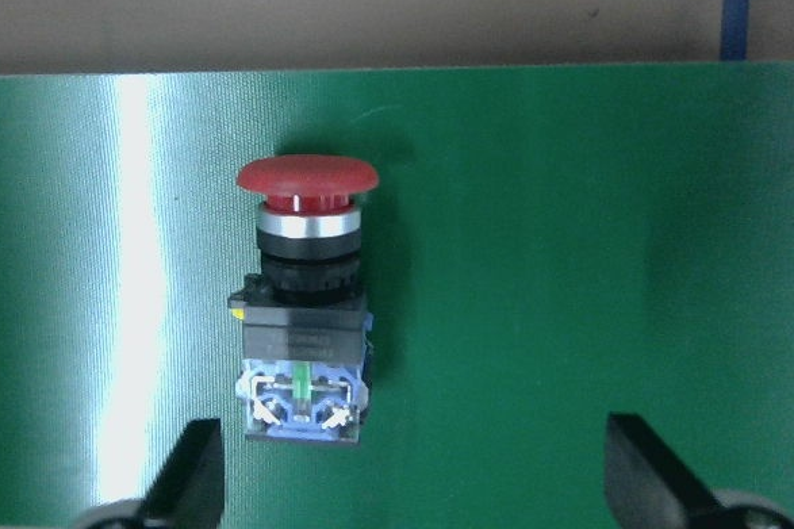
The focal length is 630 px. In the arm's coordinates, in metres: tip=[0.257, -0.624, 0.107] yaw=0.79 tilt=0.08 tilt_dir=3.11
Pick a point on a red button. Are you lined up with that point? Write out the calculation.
Red button: pixel (296, 183)
Where the gripper would land: (408, 378)
Offset right in the picture ≈ -0.030 m
Offset up in the picture ≈ 0.063 m
Picture right, in the arm's axes = (cos(yaw), sin(yaw)) = (cos(0.79), sin(0.79)) = (0.704, 0.710)
Picture up, in the arm's axes = (-sin(yaw), cos(yaw)) = (-0.710, 0.704)
Move = offset right * picture right + offset up * picture up = -0.030 * (0.704, 0.710) + 0.063 * (-0.710, 0.704) = (-0.066, 0.023) m
Target = tip + move = (0.257, -0.624) + (-0.066, 0.023) = (0.191, -0.601) m
Length of the move = sqrt((-0.066)^2 + 0.023^2) = 0.070 m
Lined up (within 0.02 m)? 0.070 >= 0.02, so no
